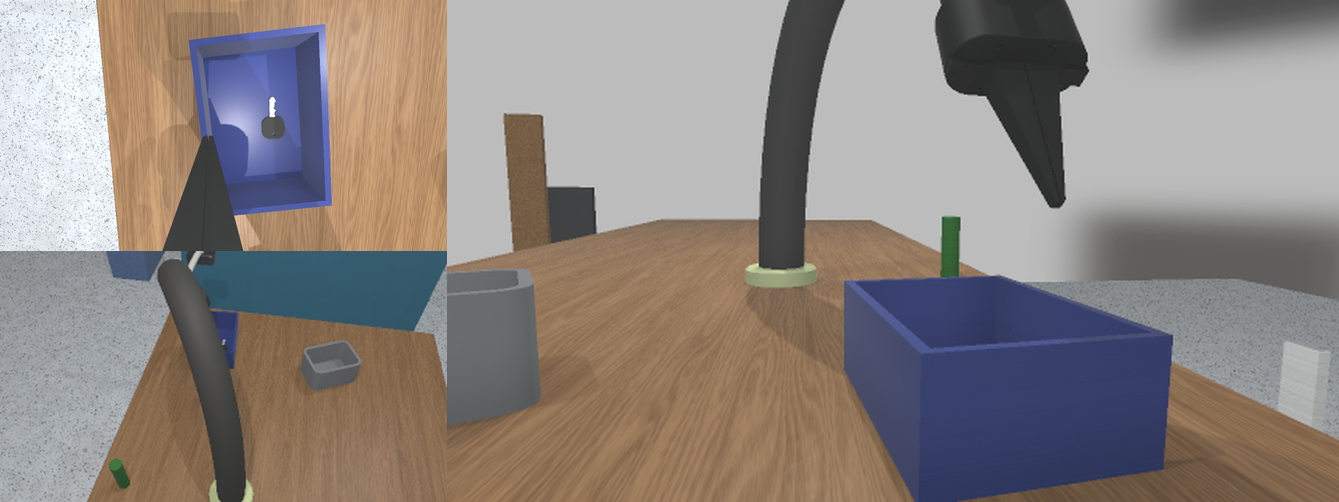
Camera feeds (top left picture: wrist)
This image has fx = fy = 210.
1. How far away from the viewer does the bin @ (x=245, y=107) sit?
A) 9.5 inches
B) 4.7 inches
A
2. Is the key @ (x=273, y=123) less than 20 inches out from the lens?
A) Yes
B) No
A
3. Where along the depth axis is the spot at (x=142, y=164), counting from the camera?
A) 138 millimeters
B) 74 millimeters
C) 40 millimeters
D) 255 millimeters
D
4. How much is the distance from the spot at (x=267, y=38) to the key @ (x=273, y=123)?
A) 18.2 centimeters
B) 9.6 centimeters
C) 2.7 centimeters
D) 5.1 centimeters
B
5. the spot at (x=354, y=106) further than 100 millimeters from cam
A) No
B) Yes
B
